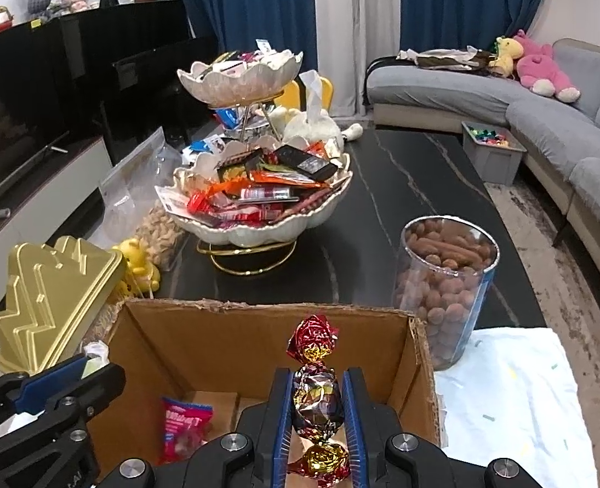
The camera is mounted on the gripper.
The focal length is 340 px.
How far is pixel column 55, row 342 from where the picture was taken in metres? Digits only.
0.275
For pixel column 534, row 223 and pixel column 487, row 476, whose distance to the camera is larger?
pixel column 534, row 223
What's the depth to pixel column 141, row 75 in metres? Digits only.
1.454
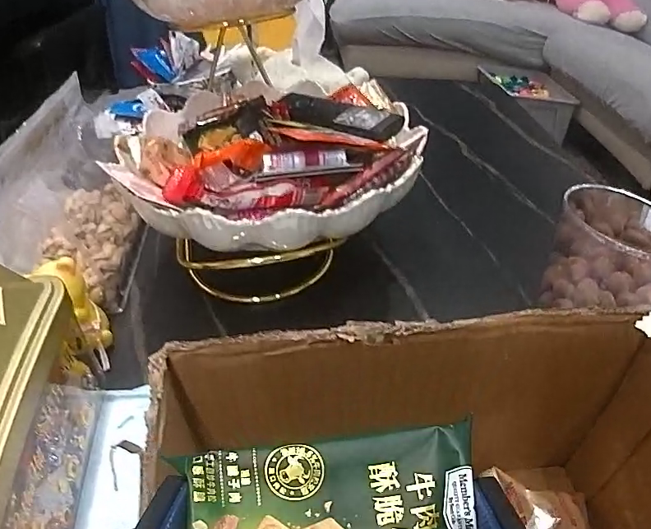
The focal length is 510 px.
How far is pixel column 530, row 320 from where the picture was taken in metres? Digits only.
0.202
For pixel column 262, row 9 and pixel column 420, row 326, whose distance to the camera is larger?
pixel column 262, row 9
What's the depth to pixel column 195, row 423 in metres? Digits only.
0.212
